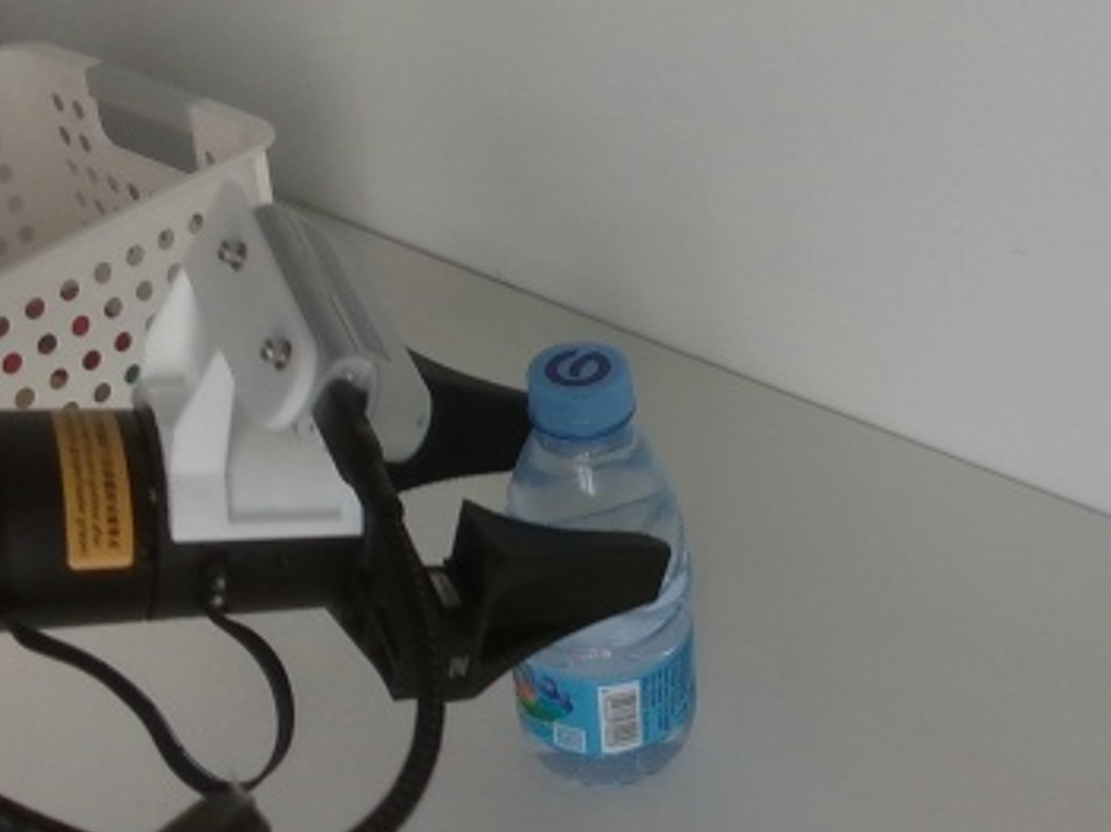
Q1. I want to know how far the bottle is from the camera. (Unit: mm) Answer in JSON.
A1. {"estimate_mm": 466}

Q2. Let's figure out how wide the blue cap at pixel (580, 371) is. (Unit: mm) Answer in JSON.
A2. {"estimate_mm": 30}

